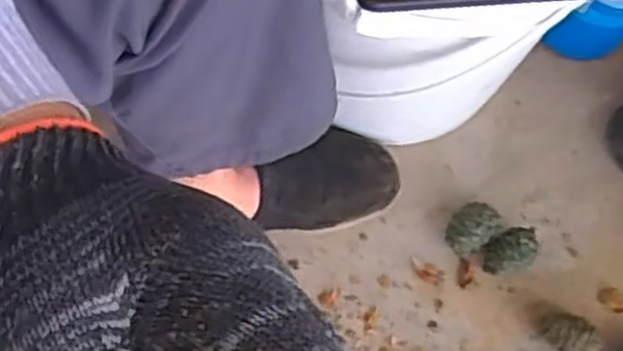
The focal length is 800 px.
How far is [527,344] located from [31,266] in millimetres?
623

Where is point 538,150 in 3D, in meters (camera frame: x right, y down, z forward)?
(0.223, -0.026, 0.800)

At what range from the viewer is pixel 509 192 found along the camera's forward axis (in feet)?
2.58

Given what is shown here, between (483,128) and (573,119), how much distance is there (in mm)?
89

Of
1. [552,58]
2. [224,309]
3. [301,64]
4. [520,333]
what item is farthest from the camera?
[552,58]

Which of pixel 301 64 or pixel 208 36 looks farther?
pixel 301 64

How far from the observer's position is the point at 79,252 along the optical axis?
196 millimetres

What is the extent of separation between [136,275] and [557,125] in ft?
2.24

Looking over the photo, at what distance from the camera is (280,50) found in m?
0.46

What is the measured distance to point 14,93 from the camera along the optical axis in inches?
9.42

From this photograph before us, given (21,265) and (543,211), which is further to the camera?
(543,211)

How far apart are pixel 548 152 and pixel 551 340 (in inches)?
7.20

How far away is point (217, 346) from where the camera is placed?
181 mm

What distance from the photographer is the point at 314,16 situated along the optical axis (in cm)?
47.6

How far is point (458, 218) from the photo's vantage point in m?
0.74

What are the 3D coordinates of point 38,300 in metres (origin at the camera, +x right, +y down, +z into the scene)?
(-0.067, 0.031, 0.194)

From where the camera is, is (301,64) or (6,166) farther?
(301,64)

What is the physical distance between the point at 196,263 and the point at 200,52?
0.23 metres

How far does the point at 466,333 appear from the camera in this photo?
74.7 centimetres

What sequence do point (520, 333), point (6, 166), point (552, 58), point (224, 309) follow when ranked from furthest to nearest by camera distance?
1. point (552, 58)
2. point (520, 333)
3. point (6, 166)
4. point (224, 309)

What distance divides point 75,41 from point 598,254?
23.09 inches

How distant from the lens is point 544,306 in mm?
750

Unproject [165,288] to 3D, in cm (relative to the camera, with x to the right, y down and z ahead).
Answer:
(-3.5, 2.7, 18.9)
